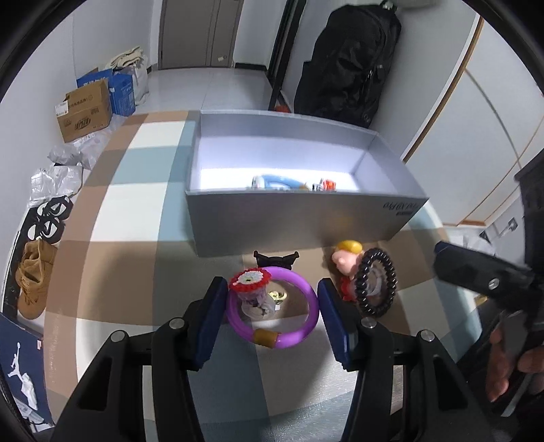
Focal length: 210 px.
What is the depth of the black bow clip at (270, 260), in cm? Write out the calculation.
Actual size ≈ 2.5 cm
Opposite edges: (256, 260), (295, 260)
Size in the image = 295 - 256 = 39 px
Distance from the camera = focal length · actual size / size in the image = 210 · 2.5 / 39 = 13.5 cm
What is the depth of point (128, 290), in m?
0.114
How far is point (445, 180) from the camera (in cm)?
49.4
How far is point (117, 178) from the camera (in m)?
0.163
